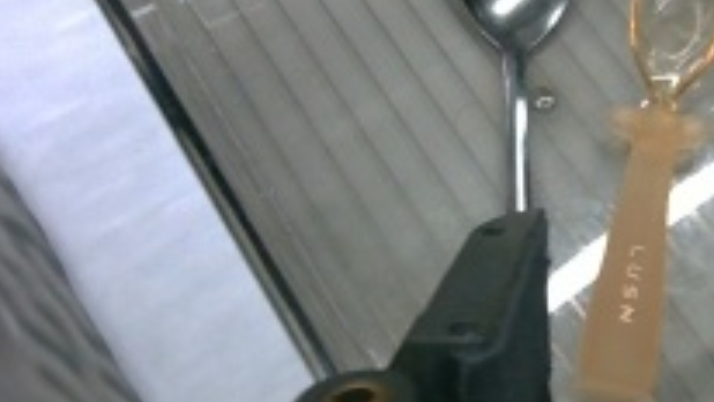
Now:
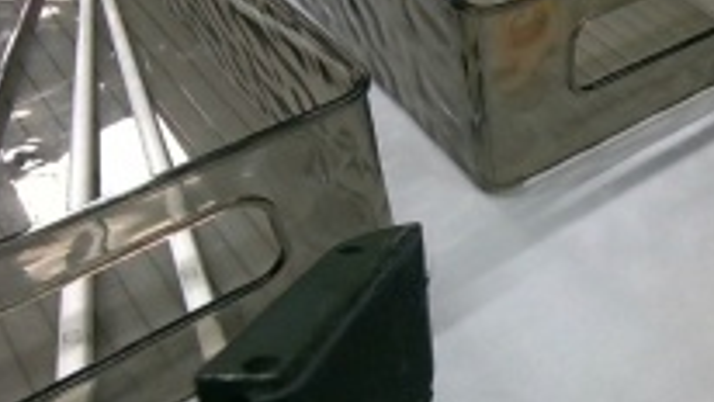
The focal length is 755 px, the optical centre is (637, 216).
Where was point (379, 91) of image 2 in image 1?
out of view
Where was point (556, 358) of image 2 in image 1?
out of view
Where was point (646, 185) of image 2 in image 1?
out of view
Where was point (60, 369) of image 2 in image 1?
out of view
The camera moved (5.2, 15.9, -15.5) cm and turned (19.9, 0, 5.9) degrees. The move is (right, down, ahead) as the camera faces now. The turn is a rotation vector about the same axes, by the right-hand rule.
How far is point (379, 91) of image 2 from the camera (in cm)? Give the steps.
Match in image 1: out of view, so can't triangulate
Depth by eye ≈ 30.5 cm
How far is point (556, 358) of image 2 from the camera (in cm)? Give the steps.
Match in image 1: out of view, so can't triangulate
Depth by eye ≈ 22.6 cm
